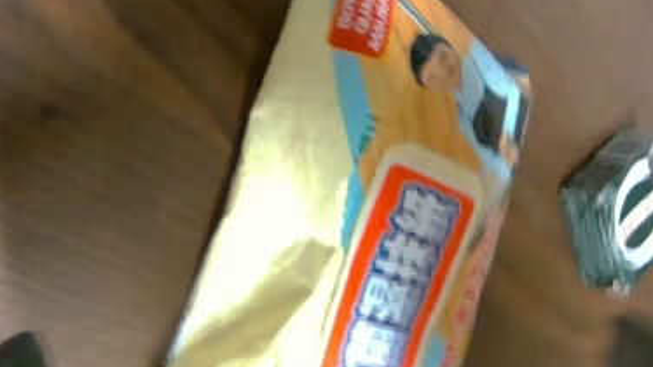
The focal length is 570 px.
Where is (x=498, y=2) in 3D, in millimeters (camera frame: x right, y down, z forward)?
(77, -81, 252)

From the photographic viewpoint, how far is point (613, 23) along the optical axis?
0.307 metres

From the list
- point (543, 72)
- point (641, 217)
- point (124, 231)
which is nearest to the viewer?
point (124, 231)

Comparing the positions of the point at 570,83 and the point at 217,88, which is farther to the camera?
the point at 570,83

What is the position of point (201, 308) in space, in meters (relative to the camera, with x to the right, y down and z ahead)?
(-0.040, 0.040, 0.181)

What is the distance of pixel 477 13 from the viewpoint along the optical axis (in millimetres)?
244

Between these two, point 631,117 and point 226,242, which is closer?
point 226,242

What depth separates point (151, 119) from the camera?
169mm

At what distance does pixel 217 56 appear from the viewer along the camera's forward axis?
0.179 metres

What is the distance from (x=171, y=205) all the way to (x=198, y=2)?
0.063 m

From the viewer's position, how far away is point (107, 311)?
0.169 meters

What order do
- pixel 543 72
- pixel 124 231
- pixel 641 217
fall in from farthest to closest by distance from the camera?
1. pixel 641 217
2. pixel 543 72
3. pixel 124 231

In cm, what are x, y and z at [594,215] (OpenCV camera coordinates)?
(13.7, 1.6, 29.2)

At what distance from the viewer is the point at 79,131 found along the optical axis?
15.7cm

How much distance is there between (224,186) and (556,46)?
0.613ft

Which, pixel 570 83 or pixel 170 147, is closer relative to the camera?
pixel 170 147

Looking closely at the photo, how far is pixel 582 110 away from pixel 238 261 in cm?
21.1

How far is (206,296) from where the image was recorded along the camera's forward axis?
181 mm

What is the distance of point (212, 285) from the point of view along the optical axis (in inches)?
7.11

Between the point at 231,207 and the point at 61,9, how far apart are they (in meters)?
0.074

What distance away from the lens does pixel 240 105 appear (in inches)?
7.31

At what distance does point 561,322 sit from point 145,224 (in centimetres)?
23.8
